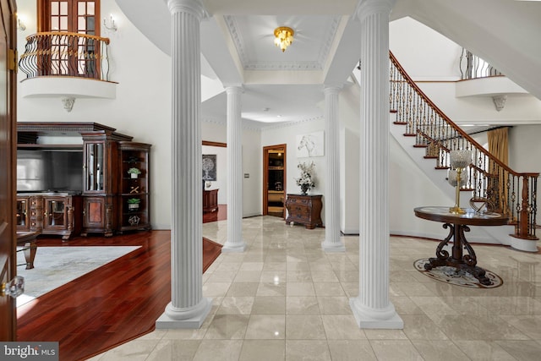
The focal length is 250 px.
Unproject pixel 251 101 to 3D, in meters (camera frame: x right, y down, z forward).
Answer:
(-0.40, -1.65, 5.28)

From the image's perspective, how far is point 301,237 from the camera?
5160mm

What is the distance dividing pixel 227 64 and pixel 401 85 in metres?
3.57

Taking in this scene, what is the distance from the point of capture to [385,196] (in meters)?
2.12

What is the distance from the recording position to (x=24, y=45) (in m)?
5.76

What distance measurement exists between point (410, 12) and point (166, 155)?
5195mm

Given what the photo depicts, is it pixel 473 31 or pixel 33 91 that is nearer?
pixel 473 31

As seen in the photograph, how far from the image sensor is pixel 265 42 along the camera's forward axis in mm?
3510

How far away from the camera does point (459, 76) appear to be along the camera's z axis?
5.82 meters

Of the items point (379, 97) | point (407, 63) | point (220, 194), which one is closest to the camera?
point (379, 97)

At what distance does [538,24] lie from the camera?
6.26ft

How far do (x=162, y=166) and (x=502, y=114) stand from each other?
7714 millimetres

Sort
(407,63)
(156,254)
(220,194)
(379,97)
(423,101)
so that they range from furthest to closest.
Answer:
(220,194), (407,63), (423,101), (156,254), (379,97)

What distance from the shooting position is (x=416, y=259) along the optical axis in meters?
3.75

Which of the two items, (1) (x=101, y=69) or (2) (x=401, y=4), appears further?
(1) (x=101, y=69)

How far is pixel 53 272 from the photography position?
327 centimetres

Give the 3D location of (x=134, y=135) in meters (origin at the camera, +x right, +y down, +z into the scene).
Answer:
(-3.14, -1.04, 5.81)

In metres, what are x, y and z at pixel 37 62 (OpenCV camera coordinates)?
(-5.04, -2.56, 5.43)

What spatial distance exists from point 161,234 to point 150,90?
330 centimetres

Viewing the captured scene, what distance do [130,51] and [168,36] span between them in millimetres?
3572

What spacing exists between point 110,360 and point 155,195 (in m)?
4.53

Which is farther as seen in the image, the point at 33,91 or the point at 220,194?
the point at 220,194

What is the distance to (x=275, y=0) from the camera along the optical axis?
224cm
